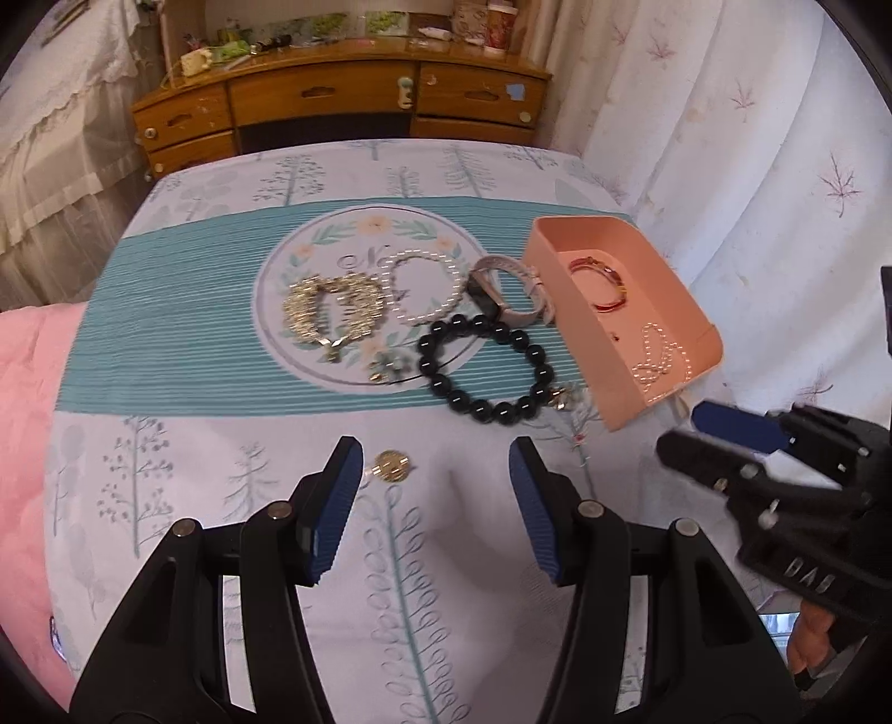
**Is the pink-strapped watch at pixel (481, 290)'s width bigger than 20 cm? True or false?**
False.

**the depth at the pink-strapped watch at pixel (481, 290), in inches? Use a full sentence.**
The camera sees the pink-strapped watch at pixel (481, 290) at a depth of 9.8 in.

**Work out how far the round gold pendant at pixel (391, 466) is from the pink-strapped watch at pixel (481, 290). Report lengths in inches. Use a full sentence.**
The pink-strapped watch at pixel (481, 290) lies at a distance from the round gold pendant at pixel (391, 466) of about 5.5 in.

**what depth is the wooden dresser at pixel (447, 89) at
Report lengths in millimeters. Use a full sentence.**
The camera sees the wooden dresser at pixel (447, 89) at a depth of 683 mm.

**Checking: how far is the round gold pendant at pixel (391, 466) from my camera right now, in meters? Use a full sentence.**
Relative to the camera, the round gold pendant at pixel (391, 466) sits at a depth of 0.191 m.

